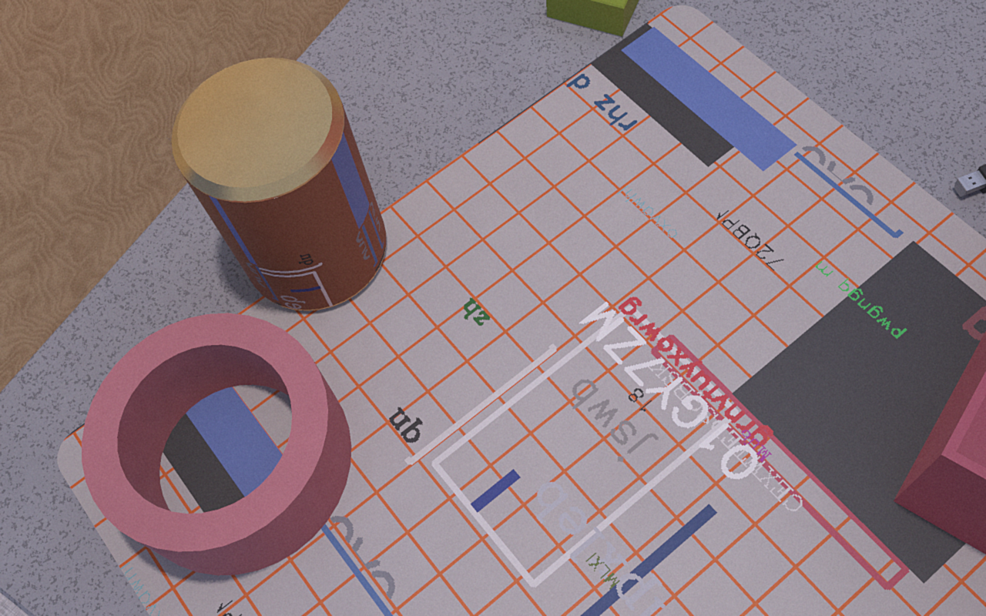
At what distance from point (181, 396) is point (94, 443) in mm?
52

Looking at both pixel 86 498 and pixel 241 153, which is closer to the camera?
pixel 241 153

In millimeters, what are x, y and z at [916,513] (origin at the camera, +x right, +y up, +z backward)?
(183, -89, -435)

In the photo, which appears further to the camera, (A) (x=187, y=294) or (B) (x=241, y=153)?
(A) (x=187, y=294)

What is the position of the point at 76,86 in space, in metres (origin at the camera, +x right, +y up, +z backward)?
(-0.287, 0.153, -0.692)

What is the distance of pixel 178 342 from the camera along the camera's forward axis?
448 millimetres

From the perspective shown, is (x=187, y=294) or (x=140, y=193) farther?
(x=140, y=193)

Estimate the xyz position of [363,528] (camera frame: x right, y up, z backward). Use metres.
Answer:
(-0.058, -0.100, -0.453)

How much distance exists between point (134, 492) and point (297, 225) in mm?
131

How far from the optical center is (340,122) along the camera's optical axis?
42.1 cm

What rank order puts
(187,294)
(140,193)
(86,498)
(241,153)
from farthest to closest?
(140,193)
(187,294)
(86,498)
(241,153)

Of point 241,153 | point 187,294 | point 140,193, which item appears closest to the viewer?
point 241,153

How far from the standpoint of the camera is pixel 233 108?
16.73 inches

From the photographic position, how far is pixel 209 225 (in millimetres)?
533

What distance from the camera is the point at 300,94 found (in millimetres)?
425

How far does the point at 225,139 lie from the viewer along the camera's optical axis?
41.8cm

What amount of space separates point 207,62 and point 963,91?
549 mm

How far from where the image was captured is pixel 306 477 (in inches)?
16.35

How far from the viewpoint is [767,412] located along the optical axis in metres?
0.46

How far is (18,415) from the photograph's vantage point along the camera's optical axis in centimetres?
49.4

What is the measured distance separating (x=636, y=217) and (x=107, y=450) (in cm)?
27.4

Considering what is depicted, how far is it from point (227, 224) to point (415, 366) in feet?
0.37
